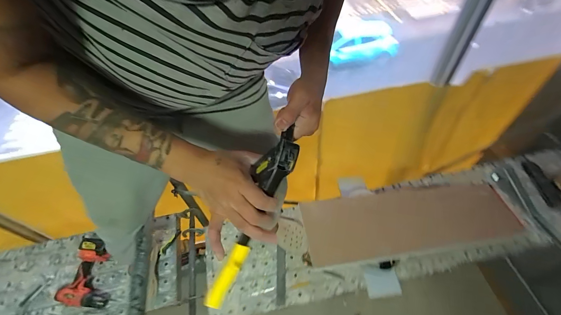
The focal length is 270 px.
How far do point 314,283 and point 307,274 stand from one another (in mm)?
38

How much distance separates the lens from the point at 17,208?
139.0 cm

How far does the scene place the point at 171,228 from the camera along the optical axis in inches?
46.02

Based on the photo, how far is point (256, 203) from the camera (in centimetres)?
34.2

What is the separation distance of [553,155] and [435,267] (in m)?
0.885

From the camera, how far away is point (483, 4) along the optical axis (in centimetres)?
99.9

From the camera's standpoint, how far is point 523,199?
1149 millimetres

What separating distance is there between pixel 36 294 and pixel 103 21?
1.240 meters

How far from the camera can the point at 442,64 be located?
1.222 m

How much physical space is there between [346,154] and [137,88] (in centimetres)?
134.0

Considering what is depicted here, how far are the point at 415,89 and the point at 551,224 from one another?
79.0 cm

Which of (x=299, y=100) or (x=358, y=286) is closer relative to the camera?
(x=299, y=100)

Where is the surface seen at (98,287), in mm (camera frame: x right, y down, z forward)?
(-698, 500, 1027)

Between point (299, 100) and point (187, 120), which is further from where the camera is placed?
point (187, 120)

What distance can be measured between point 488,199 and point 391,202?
0.388 metres

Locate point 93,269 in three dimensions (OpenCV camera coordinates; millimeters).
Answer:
(-738, 442, 1058)

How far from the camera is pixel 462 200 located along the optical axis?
3.751 feet

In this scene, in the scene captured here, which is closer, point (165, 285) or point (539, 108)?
point (165, 285)

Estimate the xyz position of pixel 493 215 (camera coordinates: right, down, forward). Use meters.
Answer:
(0.866, 0.234, 1.087)

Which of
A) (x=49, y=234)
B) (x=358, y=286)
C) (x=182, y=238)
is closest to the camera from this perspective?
(x=358, y=286)

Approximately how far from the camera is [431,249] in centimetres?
104.5

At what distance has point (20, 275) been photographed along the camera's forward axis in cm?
107.8

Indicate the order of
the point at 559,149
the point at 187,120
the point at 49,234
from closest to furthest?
the point at 187,120 → the point at 559,149 → the point at 49,234
